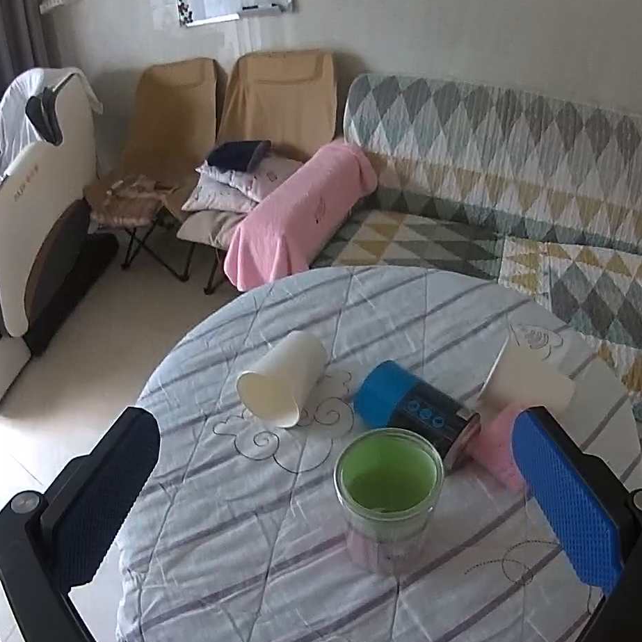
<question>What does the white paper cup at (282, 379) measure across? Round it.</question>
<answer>I'd put it at 0.06m.</answer>
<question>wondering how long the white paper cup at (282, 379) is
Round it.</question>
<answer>I'd guess 0.10m.</answer>
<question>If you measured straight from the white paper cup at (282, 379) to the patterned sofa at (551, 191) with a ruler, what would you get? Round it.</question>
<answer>Best guess: 1.19m.</answer>
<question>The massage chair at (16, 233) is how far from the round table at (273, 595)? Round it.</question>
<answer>My estimate is 1.55m.</answer>
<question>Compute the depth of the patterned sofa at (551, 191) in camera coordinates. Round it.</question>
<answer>Around 1.22m.</answer>
